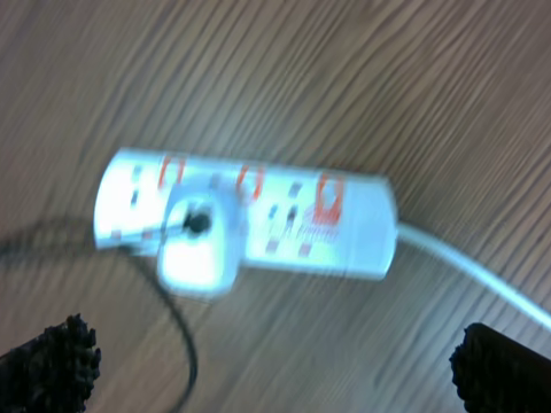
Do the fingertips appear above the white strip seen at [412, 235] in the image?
No.
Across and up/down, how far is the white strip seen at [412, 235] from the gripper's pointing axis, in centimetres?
Move 9.4 centimetres to the right and 6.1 centimetres down.
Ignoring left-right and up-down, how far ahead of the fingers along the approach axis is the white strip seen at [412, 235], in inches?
6.5 inches along the approach axis.
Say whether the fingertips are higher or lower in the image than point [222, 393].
The fingertips are higher in the image.
